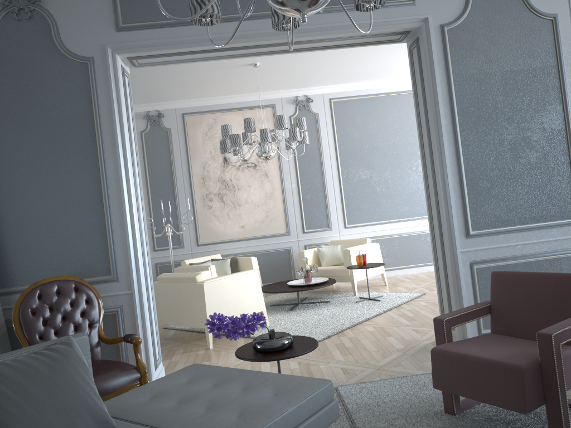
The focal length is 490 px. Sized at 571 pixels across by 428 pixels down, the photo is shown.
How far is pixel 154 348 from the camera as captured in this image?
323cm

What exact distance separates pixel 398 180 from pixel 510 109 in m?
3.66

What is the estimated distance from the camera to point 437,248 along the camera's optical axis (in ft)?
11.4

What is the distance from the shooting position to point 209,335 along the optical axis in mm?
4122

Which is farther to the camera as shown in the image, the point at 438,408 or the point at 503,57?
the point at 503,57

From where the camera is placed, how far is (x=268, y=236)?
683 cm

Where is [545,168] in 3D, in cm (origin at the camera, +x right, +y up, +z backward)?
(175, 25, -334)

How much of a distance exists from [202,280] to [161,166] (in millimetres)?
2929

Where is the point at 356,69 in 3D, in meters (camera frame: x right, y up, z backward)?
(0.90, 1.71, -6.24)

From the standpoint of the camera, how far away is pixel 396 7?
331 centimetres

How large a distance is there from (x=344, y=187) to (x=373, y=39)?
3580 mm

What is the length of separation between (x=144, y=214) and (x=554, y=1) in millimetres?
3161

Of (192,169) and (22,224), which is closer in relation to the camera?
(22,224)

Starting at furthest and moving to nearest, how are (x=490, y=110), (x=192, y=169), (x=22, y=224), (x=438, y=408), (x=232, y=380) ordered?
(x=192, y=169)
(x=490, y=110)
(x=22, y=224)
(x=438, y=408)
(x=232, y=380)

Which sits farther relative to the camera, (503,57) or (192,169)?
(192,169)

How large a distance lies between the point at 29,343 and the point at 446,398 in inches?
86.9

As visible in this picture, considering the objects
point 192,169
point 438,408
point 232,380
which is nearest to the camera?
point 232,380

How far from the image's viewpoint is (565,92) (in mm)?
3346

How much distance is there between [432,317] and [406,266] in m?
2.69

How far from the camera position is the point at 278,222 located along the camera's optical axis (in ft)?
22.5

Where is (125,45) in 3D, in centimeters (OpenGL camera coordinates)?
(-103, 103, -318)

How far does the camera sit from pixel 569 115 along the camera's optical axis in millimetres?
3344

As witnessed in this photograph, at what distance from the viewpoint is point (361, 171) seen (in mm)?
6953
